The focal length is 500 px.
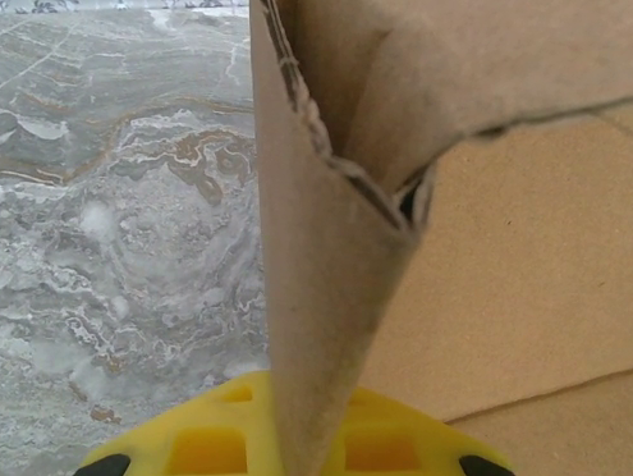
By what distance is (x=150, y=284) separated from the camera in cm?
22.2

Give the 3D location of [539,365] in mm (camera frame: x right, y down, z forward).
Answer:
(71, 41, 167)

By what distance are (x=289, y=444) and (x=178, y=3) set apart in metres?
0.355

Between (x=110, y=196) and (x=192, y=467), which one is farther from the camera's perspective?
(x=110, y=196)

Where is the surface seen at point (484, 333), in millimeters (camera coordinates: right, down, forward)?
(47, 27, 146)

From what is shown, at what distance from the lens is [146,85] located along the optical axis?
285mm

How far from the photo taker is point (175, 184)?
9.90 inches

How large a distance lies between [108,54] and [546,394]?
0.290m

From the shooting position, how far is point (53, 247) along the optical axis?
224 millimetres

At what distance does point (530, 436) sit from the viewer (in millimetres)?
180

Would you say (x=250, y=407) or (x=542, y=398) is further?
(x=542, y=398)

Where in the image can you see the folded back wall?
[512, 62]

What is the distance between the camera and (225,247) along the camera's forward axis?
0.237m

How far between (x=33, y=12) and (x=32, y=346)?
0.252 m

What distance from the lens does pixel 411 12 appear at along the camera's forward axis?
6.1cm

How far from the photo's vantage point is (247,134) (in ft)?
0.899

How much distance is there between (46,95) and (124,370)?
16.9 cm
